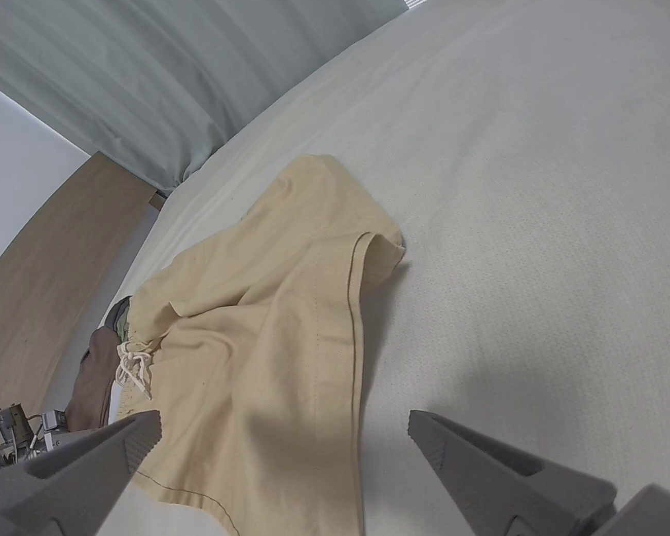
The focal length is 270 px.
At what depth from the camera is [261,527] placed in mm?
102

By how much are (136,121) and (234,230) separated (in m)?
1.21

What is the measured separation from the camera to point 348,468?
129 millimetres

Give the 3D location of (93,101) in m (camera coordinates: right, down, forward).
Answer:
(-1.057, -0.800, 0.790)

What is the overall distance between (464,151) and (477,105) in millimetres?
79

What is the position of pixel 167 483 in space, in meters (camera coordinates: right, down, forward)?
(-0.127, 0.175, 0.148)

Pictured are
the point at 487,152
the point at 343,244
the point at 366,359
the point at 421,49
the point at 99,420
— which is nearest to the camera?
the point at 343,244

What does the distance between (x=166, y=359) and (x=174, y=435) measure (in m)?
0.13

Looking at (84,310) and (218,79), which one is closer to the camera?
(84,310)

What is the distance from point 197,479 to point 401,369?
7.45 inches

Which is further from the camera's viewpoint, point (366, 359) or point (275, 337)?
point (366, 359)

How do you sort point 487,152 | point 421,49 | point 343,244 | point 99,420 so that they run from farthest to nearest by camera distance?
point 421,49 > point 99,420 > point 487,152 > point 343,244

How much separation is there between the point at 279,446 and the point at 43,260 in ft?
3.86

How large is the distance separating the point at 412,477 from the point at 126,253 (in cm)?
128.8

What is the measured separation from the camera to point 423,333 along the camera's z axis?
155mm

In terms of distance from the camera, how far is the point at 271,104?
100.4cm

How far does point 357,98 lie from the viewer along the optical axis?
16.91 inches

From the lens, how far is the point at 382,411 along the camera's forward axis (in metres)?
0.14

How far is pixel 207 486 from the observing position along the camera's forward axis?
0.528 ft

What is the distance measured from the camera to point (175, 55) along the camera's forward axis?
31.01 inches

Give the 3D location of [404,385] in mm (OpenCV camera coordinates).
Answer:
(41, 66, 144)

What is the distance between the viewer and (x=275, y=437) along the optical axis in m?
0.12
